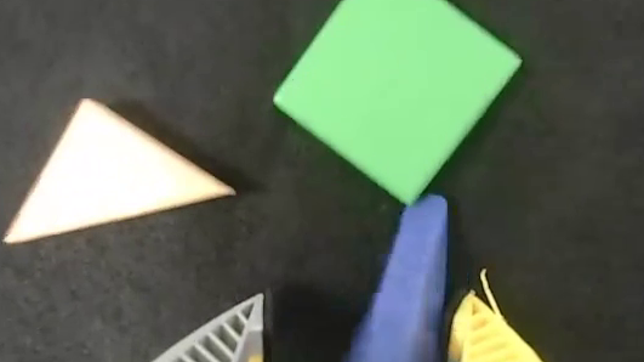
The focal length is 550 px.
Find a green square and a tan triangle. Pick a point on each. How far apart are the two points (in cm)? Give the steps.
Green square: pixel (399, 73), depth ~ 10.6 cm
Tan triangle: pixel (108, 173), depth ~ 11.3 cm
Offset across the image ~ 6.1 cm
Depth offset = 11.3 - 10.6 = 0.7 cm
Straight-line distance = sqrt(offset across the image**2 + depth offset**2) = sqrt(6.1**2 + 0.7**2) = 6.1 cm
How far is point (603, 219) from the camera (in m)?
0.109
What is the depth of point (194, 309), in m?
0.119
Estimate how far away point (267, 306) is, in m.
0.118
